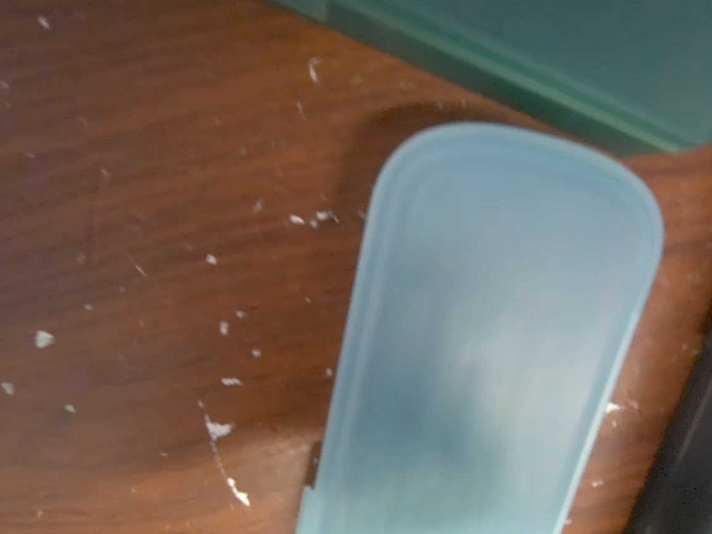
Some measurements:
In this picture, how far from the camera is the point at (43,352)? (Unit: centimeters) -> ~11.7 cm
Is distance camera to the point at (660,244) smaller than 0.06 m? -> no
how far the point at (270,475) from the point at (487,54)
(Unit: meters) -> ~0.121 m
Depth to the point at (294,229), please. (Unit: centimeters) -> ~11.7 cm
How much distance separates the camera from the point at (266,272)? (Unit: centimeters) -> ~11.8 cm
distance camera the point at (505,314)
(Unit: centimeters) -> ~11.7 cm
